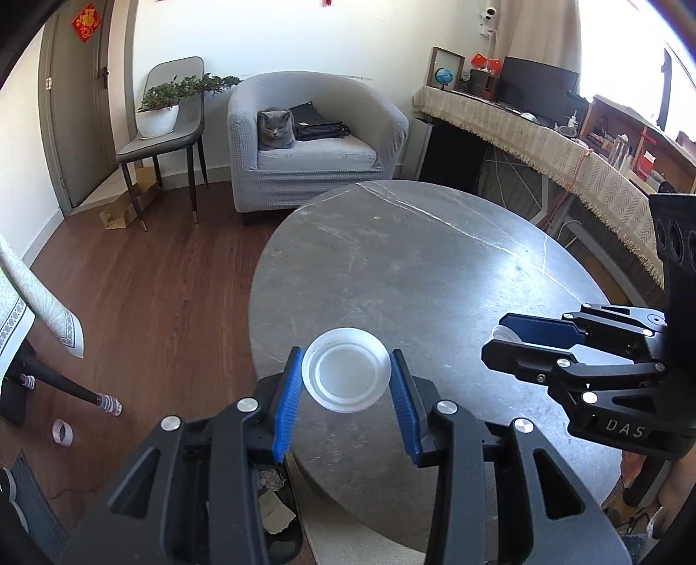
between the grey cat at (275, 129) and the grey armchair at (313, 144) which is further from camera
The grey armchair.
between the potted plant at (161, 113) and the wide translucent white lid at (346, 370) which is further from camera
The potted plant.
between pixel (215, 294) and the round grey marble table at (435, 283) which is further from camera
Pixel (215, 294).
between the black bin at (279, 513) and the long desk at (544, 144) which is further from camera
The long desk.
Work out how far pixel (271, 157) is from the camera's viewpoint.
0.873 m.
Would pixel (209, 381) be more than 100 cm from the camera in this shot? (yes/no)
No.
